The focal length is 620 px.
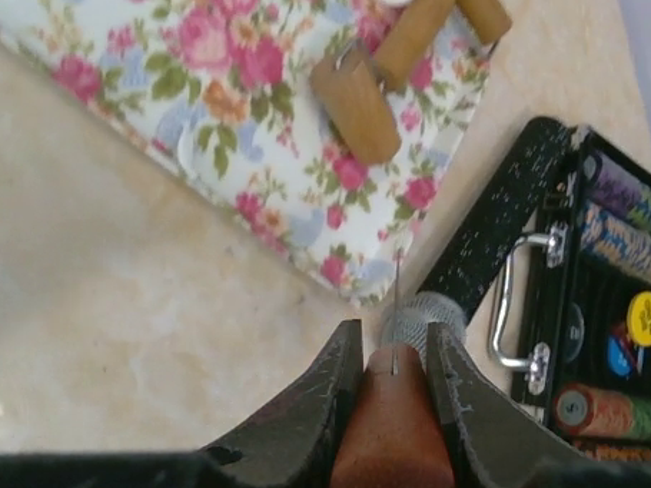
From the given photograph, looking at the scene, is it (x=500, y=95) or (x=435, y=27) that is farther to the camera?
(x=500, y=95)

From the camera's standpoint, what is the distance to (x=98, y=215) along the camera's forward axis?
29.4 centimetres

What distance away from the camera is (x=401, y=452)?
0.077 metres

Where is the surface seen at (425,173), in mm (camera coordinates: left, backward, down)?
(-67, -406, -46)

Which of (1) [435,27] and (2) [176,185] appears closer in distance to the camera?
(2) [176,185]

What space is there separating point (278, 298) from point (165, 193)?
8.2cm

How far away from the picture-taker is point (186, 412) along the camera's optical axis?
12.42 inches

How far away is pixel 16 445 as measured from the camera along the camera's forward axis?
0.273m

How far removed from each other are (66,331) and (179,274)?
56 mm

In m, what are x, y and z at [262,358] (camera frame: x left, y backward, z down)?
(0.033, -0.340, 0.061)

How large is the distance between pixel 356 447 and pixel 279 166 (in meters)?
0.274

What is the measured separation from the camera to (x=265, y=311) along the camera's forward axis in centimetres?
34.2

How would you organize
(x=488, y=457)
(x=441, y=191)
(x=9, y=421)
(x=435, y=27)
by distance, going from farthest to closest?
(x=441, y=191)
(x=435, y=27)
(x=9, y=421)
(x=488, y=457)

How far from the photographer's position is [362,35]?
37.9cm

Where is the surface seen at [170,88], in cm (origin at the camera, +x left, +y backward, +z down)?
(7.3, -30.9, -7.5)

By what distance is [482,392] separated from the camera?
0.312 feet

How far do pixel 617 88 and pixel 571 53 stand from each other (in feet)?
0.274

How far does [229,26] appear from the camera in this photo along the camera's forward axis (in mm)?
327

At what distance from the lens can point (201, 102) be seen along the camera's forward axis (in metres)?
0.318

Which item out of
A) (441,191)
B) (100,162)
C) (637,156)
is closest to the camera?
(100,162)

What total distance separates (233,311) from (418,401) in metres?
0.238

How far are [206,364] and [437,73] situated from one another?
24.4 cm

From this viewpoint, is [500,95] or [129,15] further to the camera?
[500,95]
